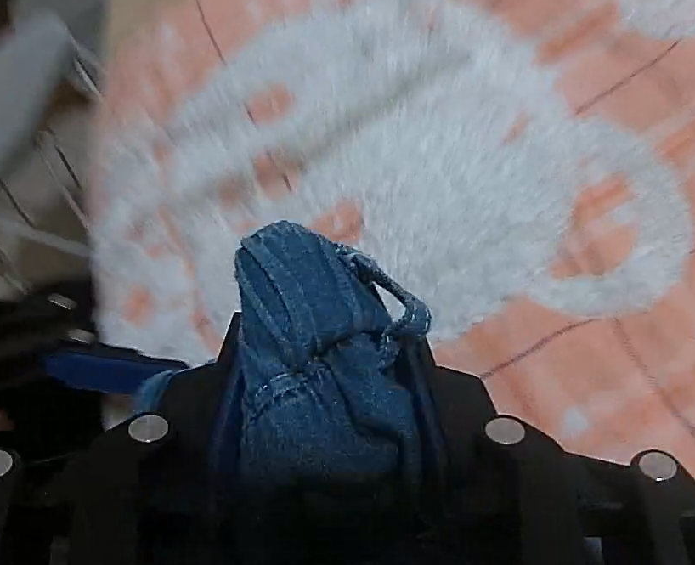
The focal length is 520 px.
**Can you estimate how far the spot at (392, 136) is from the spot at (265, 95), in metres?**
0.076

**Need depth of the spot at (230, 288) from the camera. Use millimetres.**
216

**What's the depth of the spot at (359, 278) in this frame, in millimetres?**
120

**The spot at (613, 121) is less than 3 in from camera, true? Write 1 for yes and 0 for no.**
0

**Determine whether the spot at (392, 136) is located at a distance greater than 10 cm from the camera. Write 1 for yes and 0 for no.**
1

